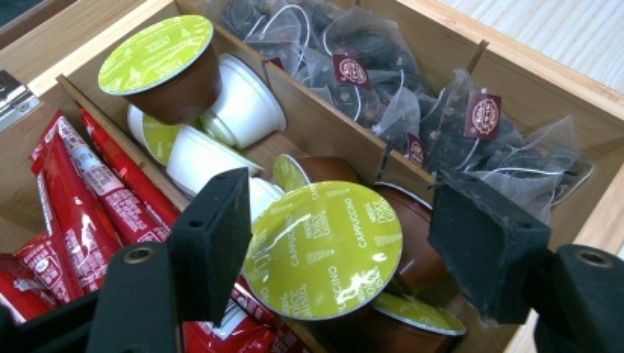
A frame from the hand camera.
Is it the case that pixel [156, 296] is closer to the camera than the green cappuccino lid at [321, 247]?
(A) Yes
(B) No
(A)
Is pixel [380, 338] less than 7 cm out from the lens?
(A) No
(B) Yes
(A)
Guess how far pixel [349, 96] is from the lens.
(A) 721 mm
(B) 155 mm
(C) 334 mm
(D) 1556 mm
(B)
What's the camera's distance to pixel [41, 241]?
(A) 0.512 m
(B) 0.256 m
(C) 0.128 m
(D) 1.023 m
(C)
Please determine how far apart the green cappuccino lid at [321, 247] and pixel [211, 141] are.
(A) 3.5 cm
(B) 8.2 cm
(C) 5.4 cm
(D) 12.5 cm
(B)
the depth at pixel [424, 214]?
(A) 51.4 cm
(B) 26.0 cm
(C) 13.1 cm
(C)
